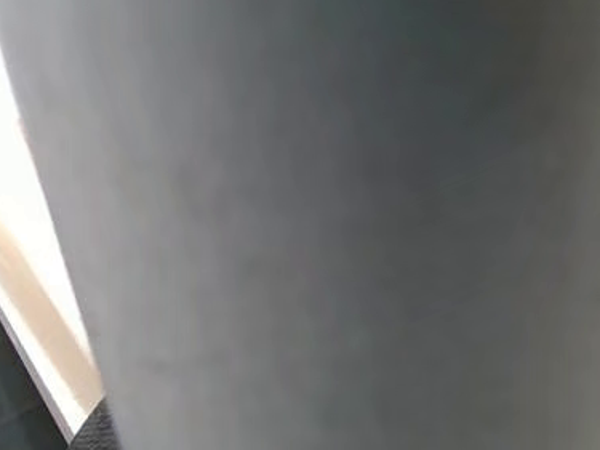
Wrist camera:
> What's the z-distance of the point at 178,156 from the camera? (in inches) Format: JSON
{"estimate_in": 1.7}
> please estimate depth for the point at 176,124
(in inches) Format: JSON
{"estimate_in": 1.7}
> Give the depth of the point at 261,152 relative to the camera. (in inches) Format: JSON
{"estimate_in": 1.6}
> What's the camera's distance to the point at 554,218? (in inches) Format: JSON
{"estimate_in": 1.7}
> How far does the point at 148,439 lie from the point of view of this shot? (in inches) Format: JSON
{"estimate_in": 2.3}
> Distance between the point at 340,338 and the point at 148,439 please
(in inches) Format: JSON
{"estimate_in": 1.0}
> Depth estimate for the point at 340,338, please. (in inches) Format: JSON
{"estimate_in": 1.8}
